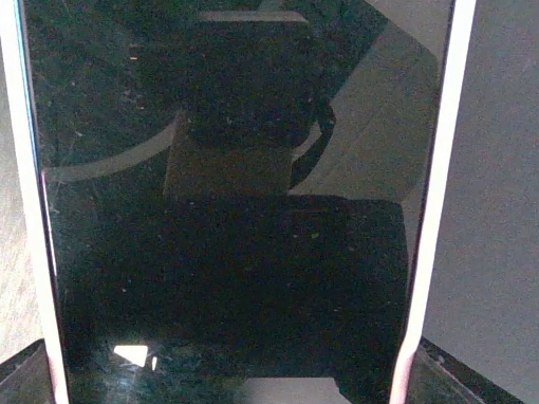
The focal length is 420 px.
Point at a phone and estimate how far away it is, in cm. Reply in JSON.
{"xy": [234, 126], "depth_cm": 7.6}
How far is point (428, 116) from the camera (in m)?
0.075
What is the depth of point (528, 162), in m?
0.080
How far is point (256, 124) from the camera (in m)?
0.076
